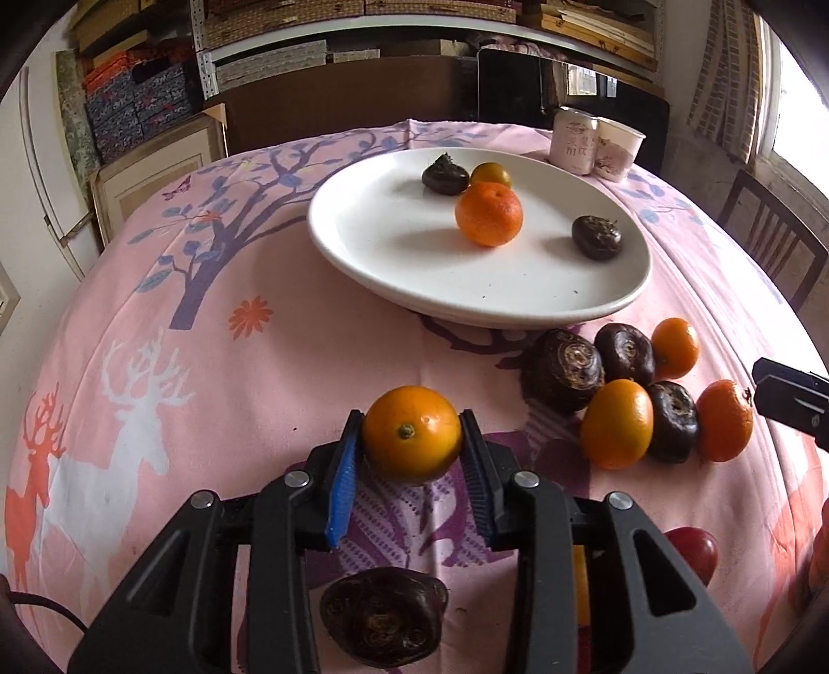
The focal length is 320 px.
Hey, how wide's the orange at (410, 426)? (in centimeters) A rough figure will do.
3 cm
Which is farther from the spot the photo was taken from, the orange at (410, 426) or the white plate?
the white plate
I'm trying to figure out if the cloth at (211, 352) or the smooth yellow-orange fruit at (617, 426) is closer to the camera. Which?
the smooth yellow-orange fruit
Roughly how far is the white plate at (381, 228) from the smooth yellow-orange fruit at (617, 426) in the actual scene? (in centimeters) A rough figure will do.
20 cm
